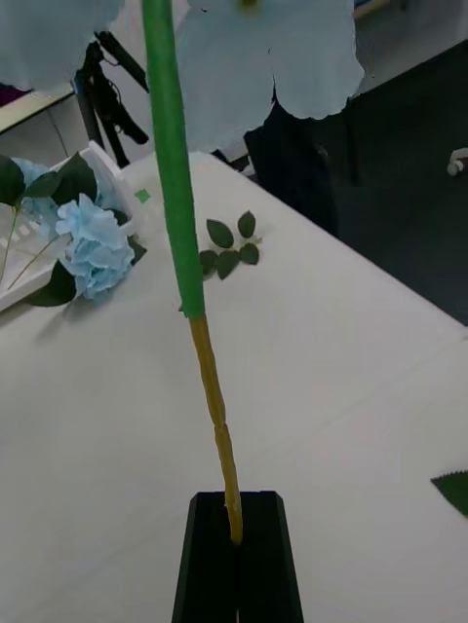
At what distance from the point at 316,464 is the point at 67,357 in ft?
1.233

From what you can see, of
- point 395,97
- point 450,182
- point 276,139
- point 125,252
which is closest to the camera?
point 125,252

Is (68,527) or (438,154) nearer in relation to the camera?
(68,527)

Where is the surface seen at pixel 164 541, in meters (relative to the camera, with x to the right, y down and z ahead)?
(-0.056, 0.197, 0.327)

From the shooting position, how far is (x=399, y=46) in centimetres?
245.2

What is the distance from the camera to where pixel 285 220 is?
0.593m

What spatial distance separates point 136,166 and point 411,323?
81.0 cm

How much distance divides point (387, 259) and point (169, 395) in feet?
4.260

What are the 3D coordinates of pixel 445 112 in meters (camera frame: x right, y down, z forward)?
(1.191, -1.108, 2.090)

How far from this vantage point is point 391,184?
71.10 inches

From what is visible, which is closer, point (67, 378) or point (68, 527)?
point (68, 527)

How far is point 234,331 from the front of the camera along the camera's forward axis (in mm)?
469

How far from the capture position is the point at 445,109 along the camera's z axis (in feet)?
6.936

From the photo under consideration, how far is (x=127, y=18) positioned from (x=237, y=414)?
2186mm

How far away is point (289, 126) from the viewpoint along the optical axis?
3.449 ft

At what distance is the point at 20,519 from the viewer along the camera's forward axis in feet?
1.268

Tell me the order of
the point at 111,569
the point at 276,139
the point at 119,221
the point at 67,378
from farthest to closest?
1. the point at 276,139
2. the point at 119,221
3. the point at 67,378
4. the point at 111,569

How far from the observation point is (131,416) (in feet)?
1.417

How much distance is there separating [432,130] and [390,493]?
88.37 inches

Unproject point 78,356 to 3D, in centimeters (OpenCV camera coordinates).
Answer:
(-21.0, 6.1, 53.3)

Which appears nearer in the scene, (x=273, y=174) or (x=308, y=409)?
(x=308, y=409)

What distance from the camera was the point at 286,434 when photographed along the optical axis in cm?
35.7

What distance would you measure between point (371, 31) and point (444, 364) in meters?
2.743
